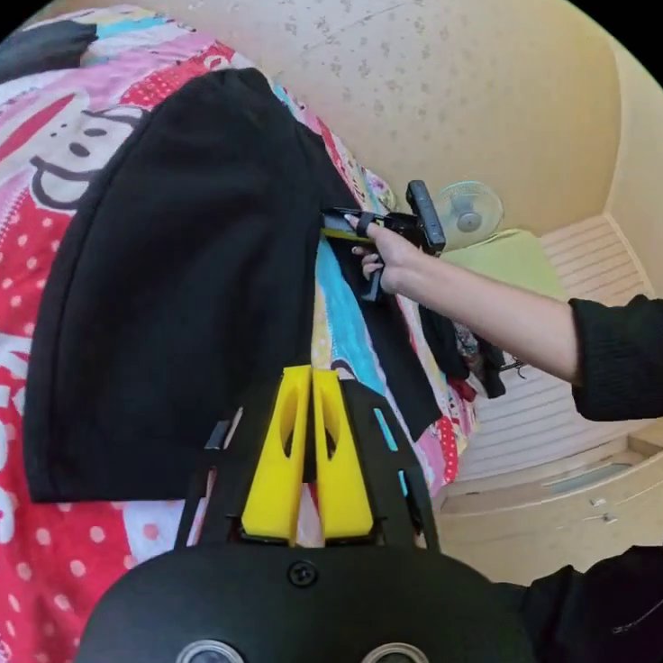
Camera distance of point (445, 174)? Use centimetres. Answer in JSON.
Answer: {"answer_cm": 143.0}
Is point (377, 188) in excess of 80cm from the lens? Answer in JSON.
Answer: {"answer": true}
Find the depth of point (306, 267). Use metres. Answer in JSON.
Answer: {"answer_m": 0.267}
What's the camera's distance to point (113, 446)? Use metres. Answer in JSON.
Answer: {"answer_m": 0.080}
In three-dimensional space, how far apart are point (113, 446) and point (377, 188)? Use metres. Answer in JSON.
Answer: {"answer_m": 1.471}
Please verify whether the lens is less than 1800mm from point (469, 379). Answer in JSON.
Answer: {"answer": true}
